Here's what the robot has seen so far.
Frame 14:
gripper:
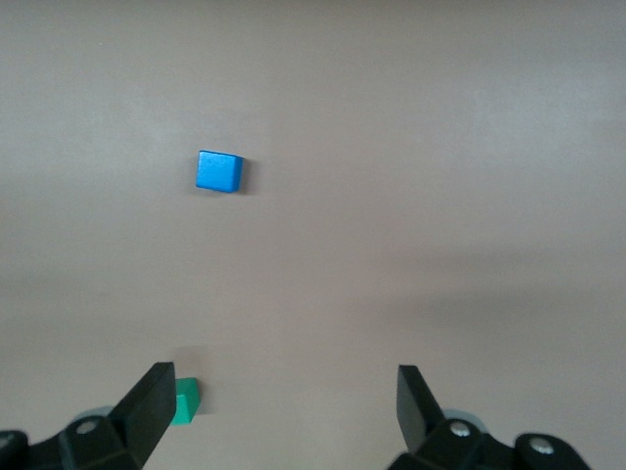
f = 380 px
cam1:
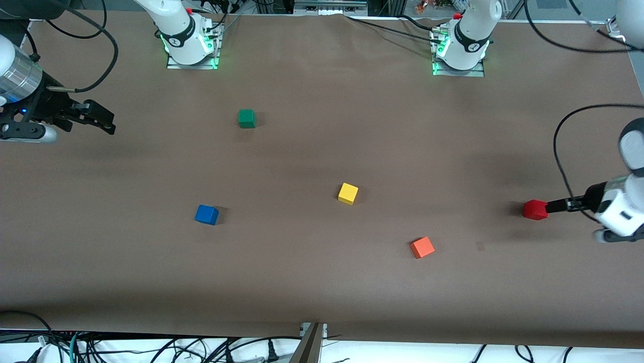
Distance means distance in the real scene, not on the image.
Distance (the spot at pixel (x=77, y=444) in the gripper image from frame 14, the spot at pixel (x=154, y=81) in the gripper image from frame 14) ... 535 millimeters
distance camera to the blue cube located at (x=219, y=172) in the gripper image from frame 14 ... 502 millimeters
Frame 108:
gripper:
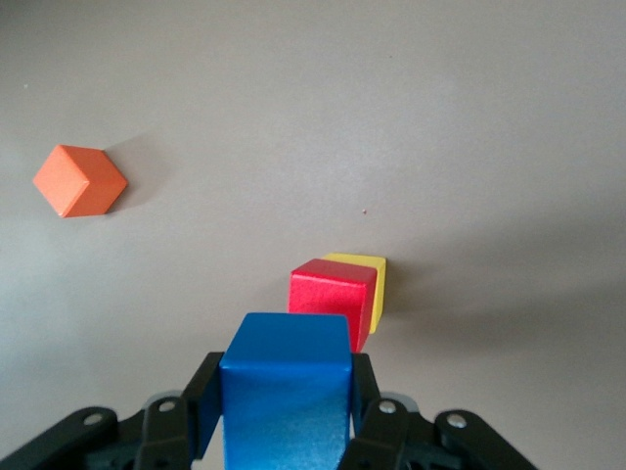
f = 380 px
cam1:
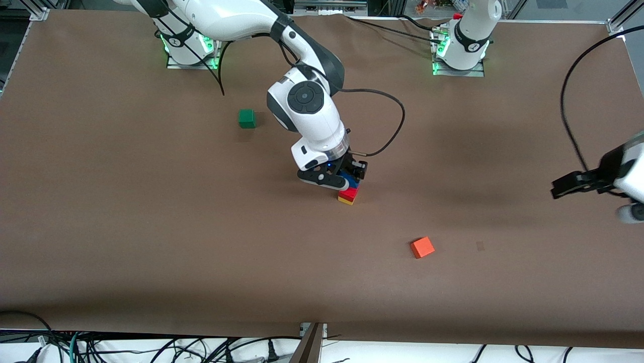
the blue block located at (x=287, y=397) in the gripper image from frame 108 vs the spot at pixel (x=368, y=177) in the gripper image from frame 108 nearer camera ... The blue block located at (x=287, y=397) in the gripper image from frame 108
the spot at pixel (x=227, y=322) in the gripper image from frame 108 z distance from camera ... 367 millimeters
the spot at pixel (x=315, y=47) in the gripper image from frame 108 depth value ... 314 millimeters
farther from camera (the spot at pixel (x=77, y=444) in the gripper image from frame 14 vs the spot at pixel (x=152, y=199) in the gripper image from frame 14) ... The spot at pixel (x=152, y=199) in the gripper image from frame 14
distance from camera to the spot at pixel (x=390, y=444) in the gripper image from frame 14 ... 622 millimeters
